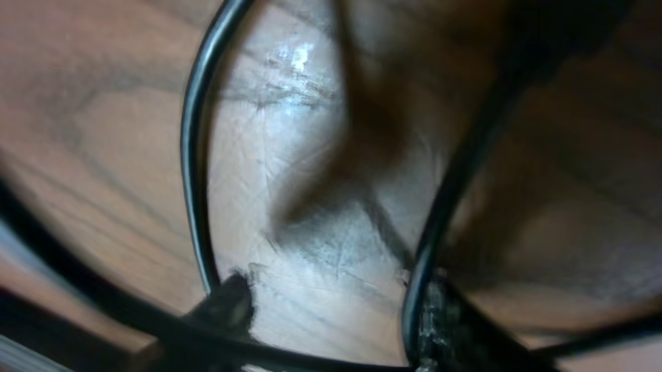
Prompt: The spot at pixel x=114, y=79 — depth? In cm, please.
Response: 8.8

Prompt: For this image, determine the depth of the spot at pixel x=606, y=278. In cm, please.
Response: 7.7

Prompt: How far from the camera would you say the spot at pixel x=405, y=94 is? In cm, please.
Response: 6.8

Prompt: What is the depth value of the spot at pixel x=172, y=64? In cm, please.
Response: 8.0

